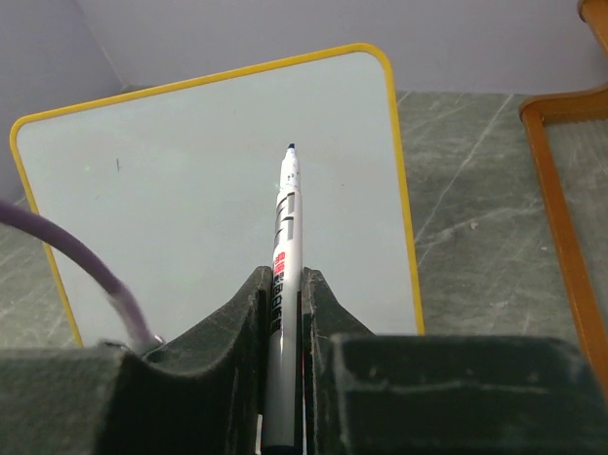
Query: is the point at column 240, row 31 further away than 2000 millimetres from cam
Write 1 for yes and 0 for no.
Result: 0
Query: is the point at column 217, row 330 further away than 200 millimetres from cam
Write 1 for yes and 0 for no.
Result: 0
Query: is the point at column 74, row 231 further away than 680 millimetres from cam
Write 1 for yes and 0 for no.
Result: 0
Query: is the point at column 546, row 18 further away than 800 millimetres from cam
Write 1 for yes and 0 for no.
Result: 0
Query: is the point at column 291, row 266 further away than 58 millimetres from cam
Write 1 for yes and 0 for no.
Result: 1
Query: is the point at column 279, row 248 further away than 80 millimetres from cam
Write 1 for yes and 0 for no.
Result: 1
